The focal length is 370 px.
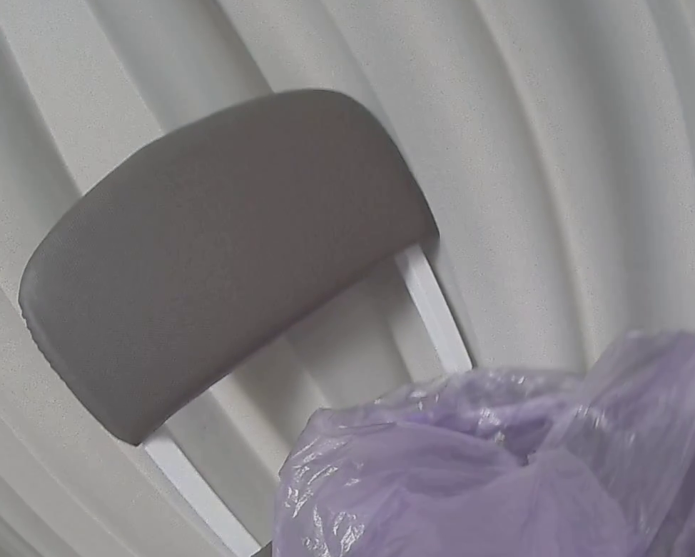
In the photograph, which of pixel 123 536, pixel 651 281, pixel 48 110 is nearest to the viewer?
pixel 651 281

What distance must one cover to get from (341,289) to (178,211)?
0.552ft

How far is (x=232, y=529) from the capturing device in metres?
0.305

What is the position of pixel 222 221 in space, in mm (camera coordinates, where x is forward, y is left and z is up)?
(314, 106, 51)

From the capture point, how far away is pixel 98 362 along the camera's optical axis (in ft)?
0.815

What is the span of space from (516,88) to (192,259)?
330mm

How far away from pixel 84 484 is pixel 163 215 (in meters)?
0.478

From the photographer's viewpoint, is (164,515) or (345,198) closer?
(345,198)

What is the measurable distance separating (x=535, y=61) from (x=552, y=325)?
0.256 metres

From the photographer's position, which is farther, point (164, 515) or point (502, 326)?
point (164, 515)

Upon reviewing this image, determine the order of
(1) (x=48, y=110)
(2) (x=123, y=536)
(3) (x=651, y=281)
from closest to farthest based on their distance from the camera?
(3) (x=651, y=281)
(1) (x=48, y=110)
(2) (x=123, y=536)

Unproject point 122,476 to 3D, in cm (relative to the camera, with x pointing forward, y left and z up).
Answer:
(46.7, 36.2, -29.5)

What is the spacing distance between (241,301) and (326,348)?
144 mm

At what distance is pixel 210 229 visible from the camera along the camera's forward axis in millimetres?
308

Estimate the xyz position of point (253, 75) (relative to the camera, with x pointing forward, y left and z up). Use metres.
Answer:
(0.401, 0.101, 0.233)

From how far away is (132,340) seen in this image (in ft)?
0.863

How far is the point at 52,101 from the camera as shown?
33.9 cm

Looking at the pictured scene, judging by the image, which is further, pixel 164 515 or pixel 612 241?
pixel 164 515

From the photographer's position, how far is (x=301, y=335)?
0.408 meters

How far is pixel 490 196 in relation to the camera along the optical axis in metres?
0.348

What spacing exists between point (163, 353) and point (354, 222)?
216 millimetres

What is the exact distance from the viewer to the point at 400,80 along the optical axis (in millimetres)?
339

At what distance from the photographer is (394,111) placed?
0.361 meters
